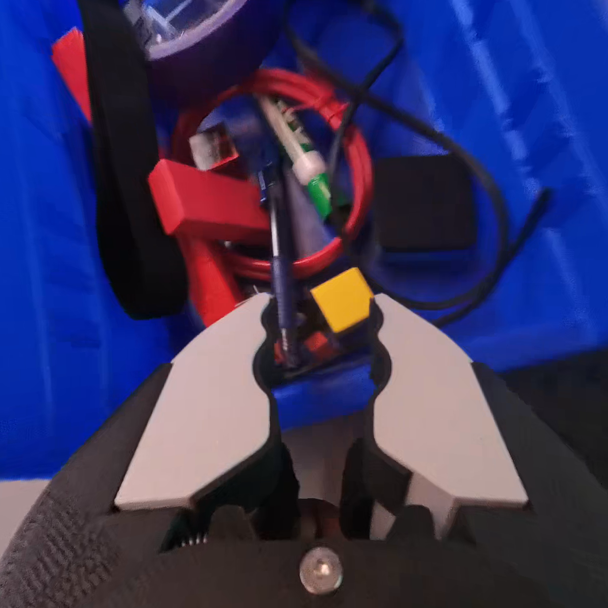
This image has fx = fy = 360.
In three-dimensional space, how far apart are the point at column 525, row 93 and the point at column 367, row 535? No need to be exact.
approx. 21cm

Let me know the depth of the point at column 103, row 93. No need to be exact.
approx. 17cm

Check whether the point at column 367, row 535 lies at a greater depth than the point at column 557, row 94. (Y/N)
Y

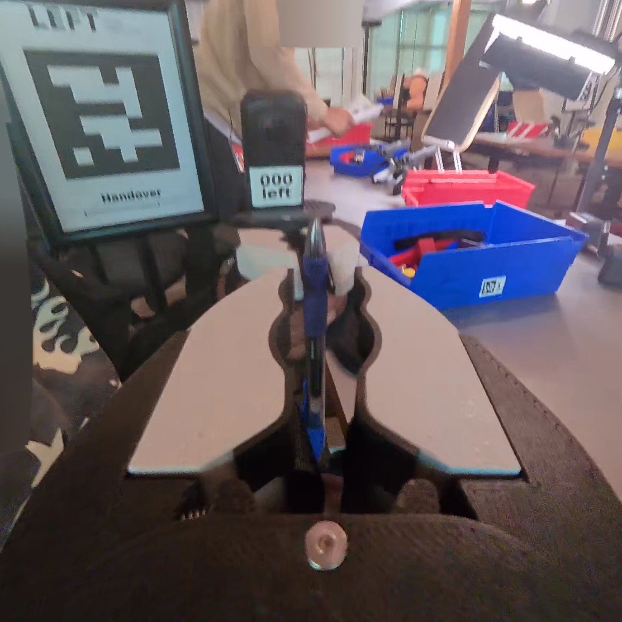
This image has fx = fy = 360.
In three-dimensional space, how far apart are the point at column 401, row 544 and the point at column 115, row 386? No need to be exact.
approx. 36cm

Let me know the depth of the point at column 102, row 466. No need to be exact.
approx. 7cm

Check whether the point at column 431, row 452 lies at a greater depth than the point at column 539, row 2. (Y/N)
N

